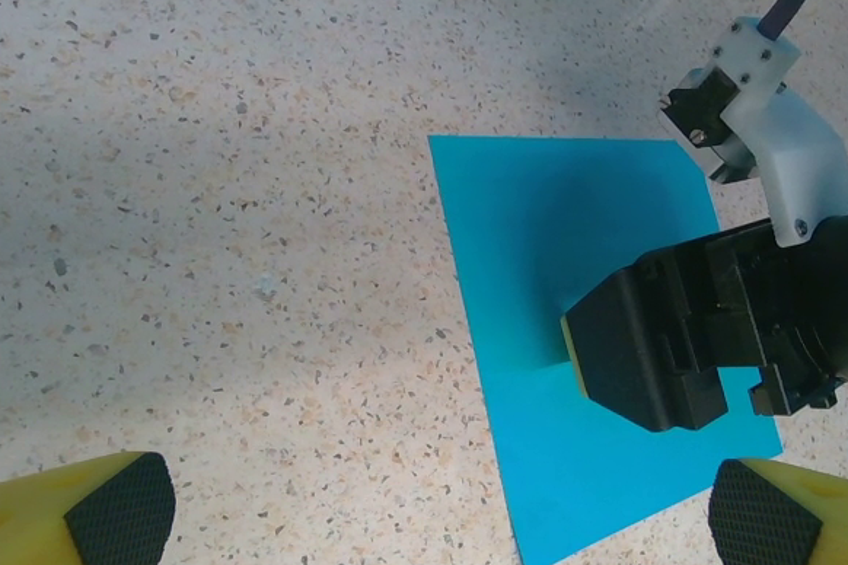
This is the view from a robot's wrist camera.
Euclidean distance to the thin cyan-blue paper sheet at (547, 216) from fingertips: 0.20 metres
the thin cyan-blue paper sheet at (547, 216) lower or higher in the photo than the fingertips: higher
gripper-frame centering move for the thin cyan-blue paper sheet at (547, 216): right 0.05 metres, then down 0.03 metres
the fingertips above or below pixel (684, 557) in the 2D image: above
